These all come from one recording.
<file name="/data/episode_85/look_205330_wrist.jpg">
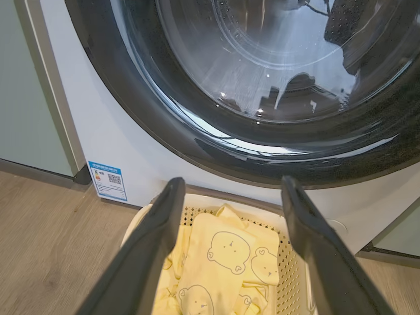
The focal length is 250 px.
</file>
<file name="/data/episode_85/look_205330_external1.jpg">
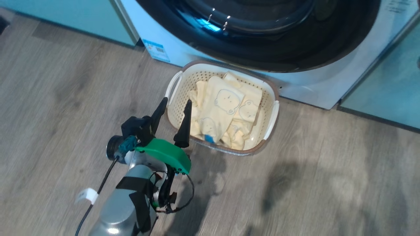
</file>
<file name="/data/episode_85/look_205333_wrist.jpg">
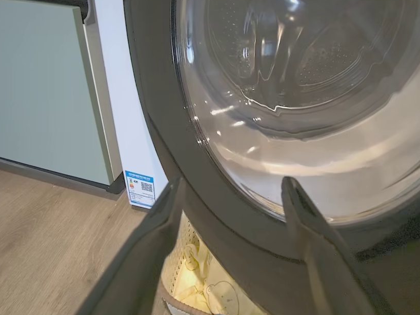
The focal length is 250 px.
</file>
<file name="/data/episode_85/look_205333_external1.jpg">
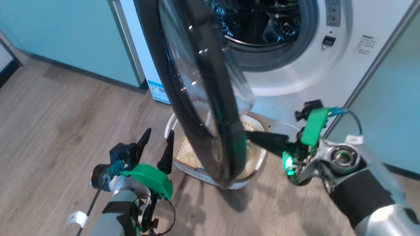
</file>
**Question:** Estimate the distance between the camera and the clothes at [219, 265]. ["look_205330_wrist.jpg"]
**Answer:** I'd estimate 41.3cm.

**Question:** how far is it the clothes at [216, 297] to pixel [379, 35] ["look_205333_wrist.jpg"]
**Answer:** I'd say 47.6cm.

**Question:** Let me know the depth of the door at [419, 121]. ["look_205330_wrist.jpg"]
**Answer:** Maybe 25.3cm.

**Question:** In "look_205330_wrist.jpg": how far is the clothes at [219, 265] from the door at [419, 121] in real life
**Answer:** Around 34.5cm.

